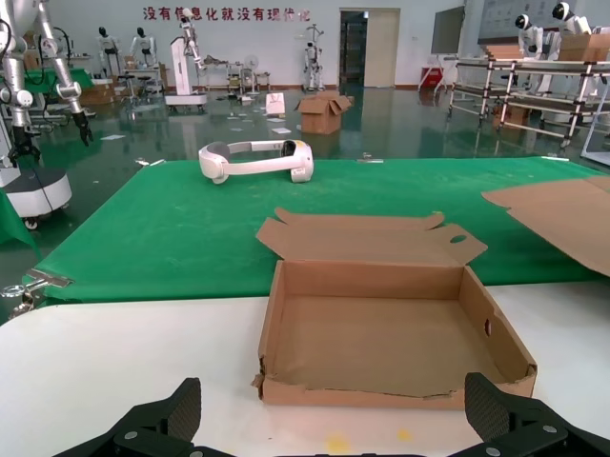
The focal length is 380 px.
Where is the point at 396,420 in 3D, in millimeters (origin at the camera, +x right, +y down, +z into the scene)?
(80, 164, 313)

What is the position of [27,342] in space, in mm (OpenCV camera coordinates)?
(-308, 129, 413)

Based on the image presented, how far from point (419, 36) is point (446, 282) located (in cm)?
703.7

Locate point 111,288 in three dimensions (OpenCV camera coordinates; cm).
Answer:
(-26.0, 8.5, 50.4)

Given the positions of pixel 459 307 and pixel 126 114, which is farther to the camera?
pixel 126 114

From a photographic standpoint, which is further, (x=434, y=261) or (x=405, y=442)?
(x=434, y=261)

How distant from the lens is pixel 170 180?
0.93 meters

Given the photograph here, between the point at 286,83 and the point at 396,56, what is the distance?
1.97 meters

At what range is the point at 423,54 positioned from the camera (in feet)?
21.12

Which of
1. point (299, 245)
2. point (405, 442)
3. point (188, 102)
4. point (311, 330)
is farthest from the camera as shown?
point (188, 102)

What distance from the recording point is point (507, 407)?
0.13 meters

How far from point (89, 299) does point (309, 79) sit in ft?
21.74

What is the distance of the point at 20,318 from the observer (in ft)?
1.48

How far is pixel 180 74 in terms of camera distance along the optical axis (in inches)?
208.55

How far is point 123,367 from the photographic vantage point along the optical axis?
377mm

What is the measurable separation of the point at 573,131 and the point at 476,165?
377.7cm

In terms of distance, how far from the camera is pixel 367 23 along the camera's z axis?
6.30 metres

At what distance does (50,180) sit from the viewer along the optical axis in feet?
7.51

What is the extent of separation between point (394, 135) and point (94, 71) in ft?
16.14

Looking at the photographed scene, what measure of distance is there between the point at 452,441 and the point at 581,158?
12.815 ft

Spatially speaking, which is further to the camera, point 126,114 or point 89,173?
point 126,114

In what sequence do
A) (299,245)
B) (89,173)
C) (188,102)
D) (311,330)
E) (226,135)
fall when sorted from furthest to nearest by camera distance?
(188,102) > (226,135) > (89,173) > (299,245) > (311,330)

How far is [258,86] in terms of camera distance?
6.47 m
